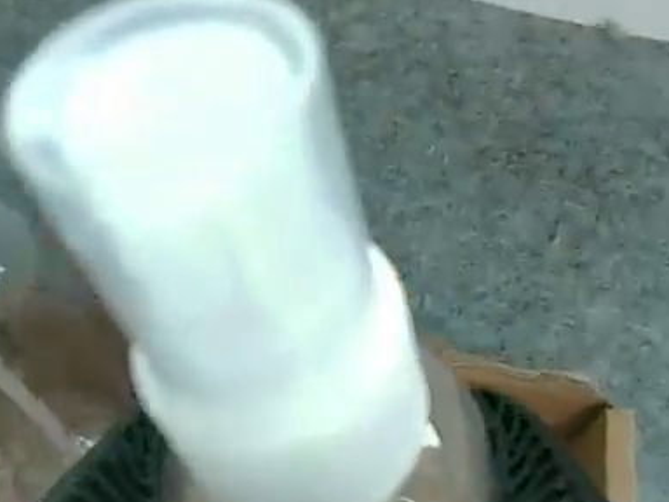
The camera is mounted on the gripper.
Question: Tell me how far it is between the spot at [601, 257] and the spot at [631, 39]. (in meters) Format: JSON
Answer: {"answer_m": 0.092}

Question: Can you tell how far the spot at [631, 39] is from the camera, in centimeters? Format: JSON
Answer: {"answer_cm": 27.2}

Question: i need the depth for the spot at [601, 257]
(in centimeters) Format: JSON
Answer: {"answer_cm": 22.7}

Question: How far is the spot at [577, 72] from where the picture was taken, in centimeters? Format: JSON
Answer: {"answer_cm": 26.4}

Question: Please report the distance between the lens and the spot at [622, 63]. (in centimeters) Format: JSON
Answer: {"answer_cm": 26.6}

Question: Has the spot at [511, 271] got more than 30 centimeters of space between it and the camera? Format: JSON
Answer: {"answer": false}

